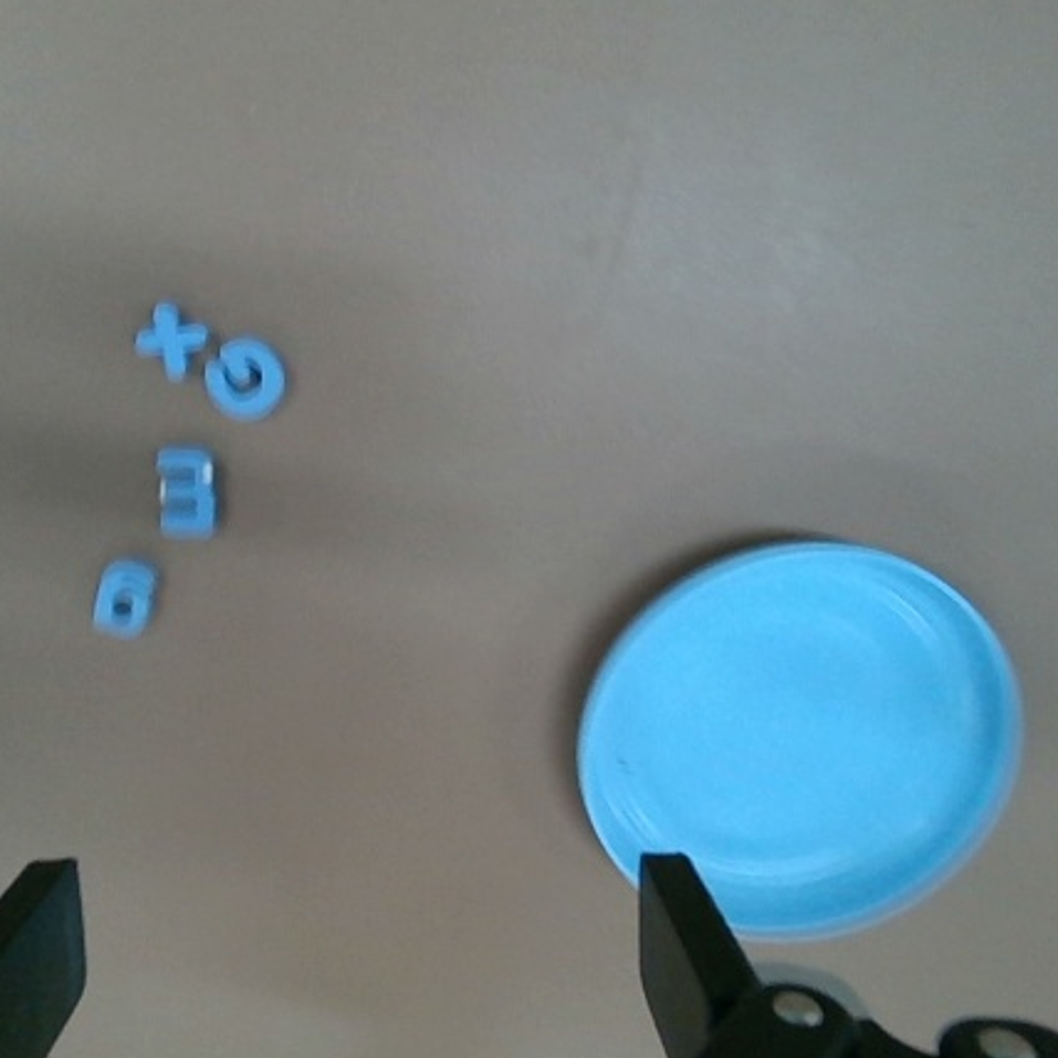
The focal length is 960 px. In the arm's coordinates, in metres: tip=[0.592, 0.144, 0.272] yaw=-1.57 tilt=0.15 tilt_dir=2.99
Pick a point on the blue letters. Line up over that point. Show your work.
Blue letters: at (191, 488)
Spot straight below the gripper: (405, 499)
Error right in the image: about -0.094 m
Error up in the image: about 0.008 m
Image right, in the arm's axes = (cos(yaw), sin(yaw)) = (cos(-1.57), sin(-1.57)) = (0.001, -1.000)
Image up, in the arm's axes = (-sin(yaw), cos(yaw)) = (1.000, 0.001)
Move = error right * image right + error up * image up = -0.094 * (0.001, -1.000) + 0.008 * (1.000, 0.001) = (0.008, 0.094) m
New position = tip + move = (0.592, 0.144) + (0.008, 0.094) = (0.600, 0.238) m
Distance to move = sqrt(0.008^2 + 0.094^2) = 0.094 m
Already lined up (within 0.02 m)? 0.094 >= 0.02, so no
